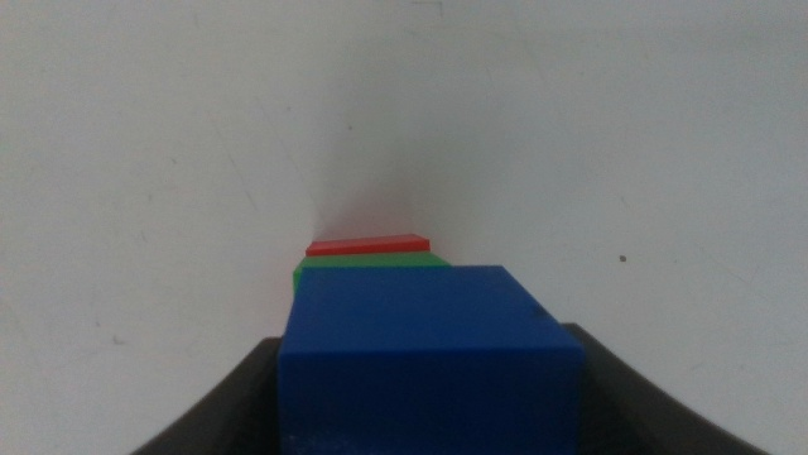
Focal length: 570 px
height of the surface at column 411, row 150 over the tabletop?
0.0 centimeters.

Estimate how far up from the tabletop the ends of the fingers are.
16.1 centimeters.

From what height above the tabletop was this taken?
27.7 centimeters.

